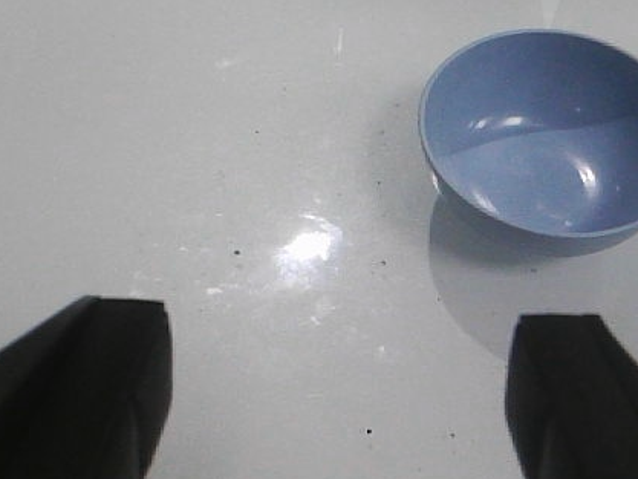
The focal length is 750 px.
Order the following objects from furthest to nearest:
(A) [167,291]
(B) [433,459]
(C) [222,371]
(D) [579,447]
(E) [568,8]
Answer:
(E) [568,8] → (A) [167,291] → (C) [222,371] → (B) [433,459] → (D) [579,447]

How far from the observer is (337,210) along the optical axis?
0.41m

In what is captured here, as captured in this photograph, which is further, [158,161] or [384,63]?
[384,63]

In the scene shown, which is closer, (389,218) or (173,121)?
(389,218)

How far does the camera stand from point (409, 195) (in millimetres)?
417

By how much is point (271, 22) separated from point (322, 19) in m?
0.03

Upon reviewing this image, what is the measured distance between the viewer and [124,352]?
10.2 centimetres

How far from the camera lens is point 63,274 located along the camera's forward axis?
1.320ft

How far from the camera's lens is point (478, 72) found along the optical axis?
0.41m

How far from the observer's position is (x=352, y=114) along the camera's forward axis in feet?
1.48

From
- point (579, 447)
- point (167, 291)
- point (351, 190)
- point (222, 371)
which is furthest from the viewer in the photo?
point (351, 190)

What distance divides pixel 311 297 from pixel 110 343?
285 mm

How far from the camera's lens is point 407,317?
0.38 meters

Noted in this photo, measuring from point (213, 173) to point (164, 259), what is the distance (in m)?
0.06

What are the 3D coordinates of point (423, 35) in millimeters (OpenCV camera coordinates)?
(68, -134, 483)

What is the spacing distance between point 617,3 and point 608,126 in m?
0.13

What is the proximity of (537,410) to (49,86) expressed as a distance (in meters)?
0.44

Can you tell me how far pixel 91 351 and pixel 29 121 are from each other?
0.40m

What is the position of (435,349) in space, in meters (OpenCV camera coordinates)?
(0.057, 0.053, 0.369)

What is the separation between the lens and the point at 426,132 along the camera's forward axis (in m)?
0.37

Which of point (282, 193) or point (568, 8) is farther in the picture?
point (568, 8)

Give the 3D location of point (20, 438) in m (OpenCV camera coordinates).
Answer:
(-0.033, 0.022, 0.086)

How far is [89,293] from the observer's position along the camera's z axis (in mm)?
393
